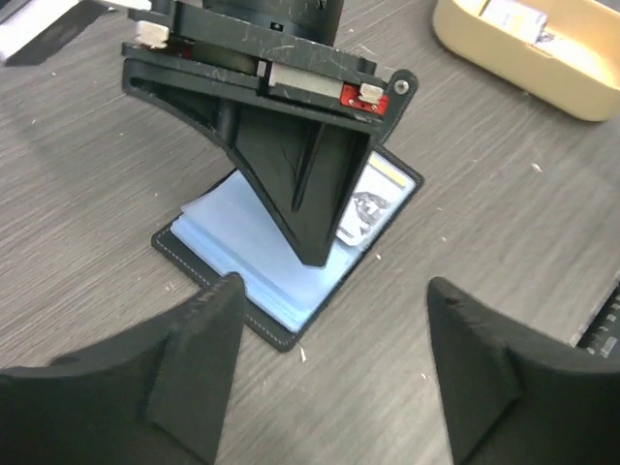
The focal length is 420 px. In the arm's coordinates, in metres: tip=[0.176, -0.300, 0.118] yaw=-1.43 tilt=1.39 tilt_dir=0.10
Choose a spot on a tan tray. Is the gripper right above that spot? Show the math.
Tan tray: pixel (588, 58)
Spot straight below the gripper: (303, 352)
Error right in the image ≈ 0.256 m
Error up in the image ≈ 0.279 m
Image right, in the arm's axes = (cos(yaw), sin(yaw)) = (cos(-1.43), sin(-1.43)) = (0.140, -0.990)
Image up, in the arm's axes = (-sin(yaw), cos(yaw)) = (0.990, 0.140)
Move = error right · image right + error up · image up = 0.256 · (0.140, -0.990) + 0.279 · (0.990, 0.140) = (0.312, -0.214) m
Goal = tip + move = (0.176, -0.300) + (0.312, -0.214) = (0.488, -0.514) m
Distance to move = √(0.312² + (-0.214)²) = 0.378 m
Lined up (within 0.02 m)? 0.378 ≥ 0.02, so no
